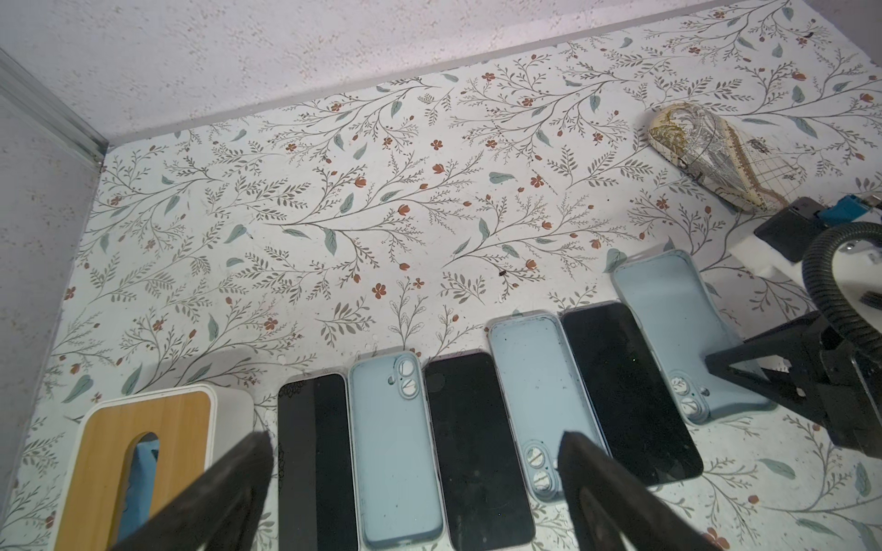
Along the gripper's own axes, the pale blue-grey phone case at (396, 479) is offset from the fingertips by 0.02 m left, 0.19 m down and 0.11 m forward.
